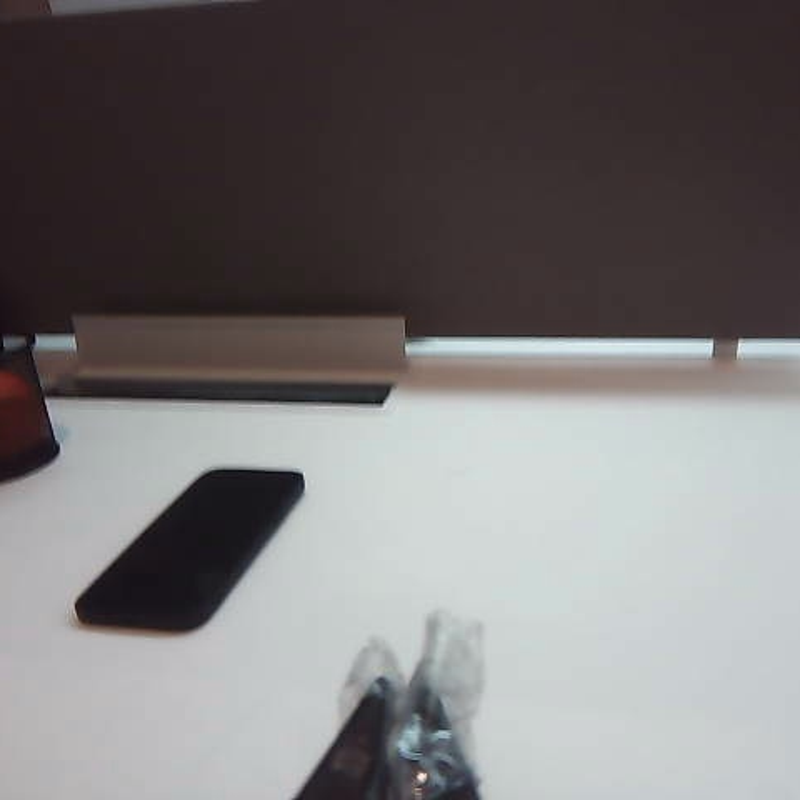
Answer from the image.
range to the phone from gripper tips = 432 millimeters
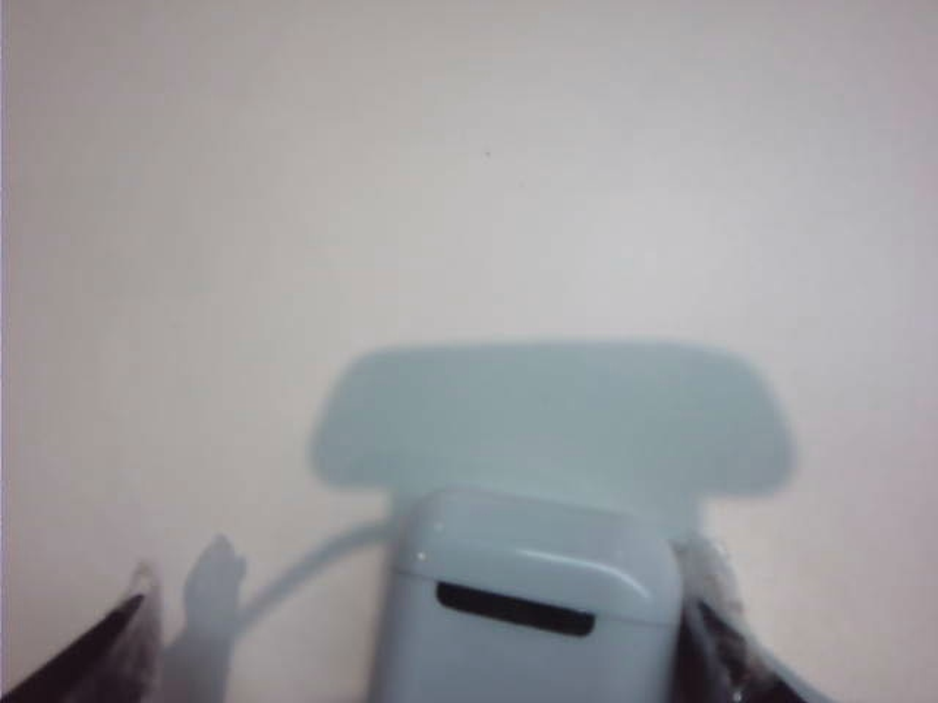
range to the wireless headphone case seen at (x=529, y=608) from gripper tips = 17 millimeters
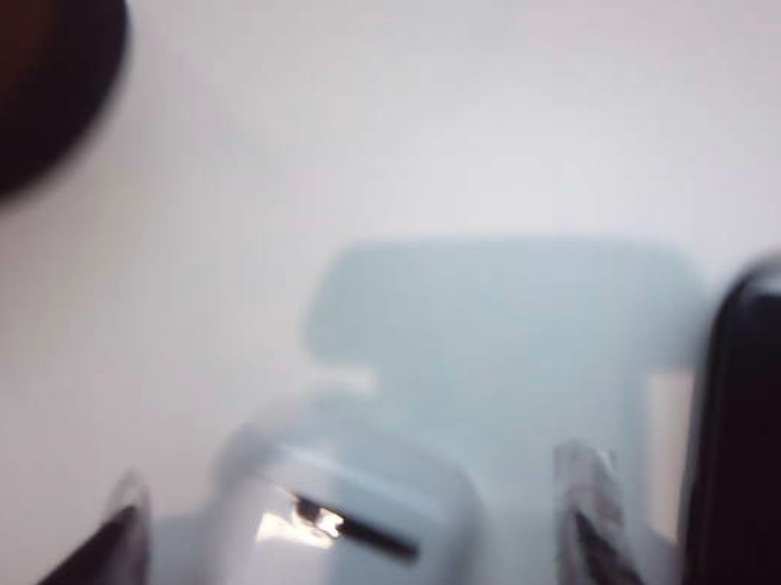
range to the case seen at (x=349, y=508) from gripper tips = 31 millimeters
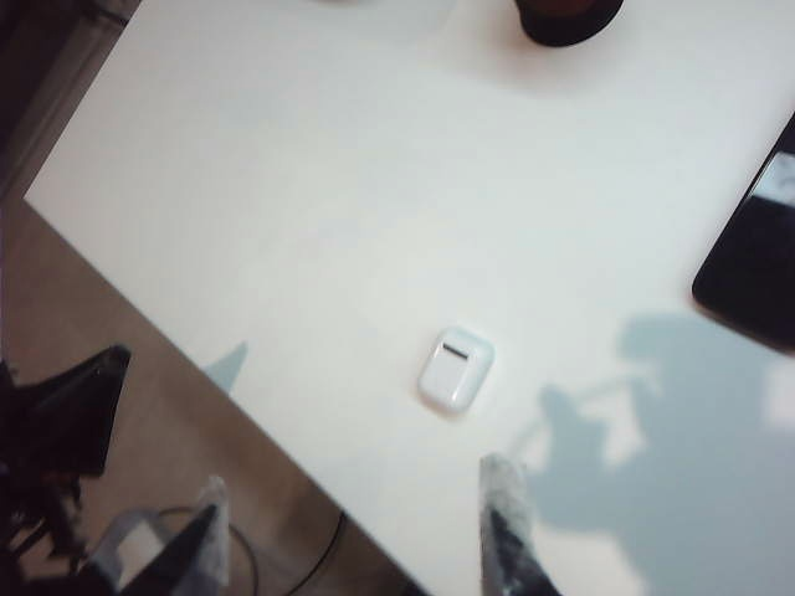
range to the case from gripper tips = 311 millimeters
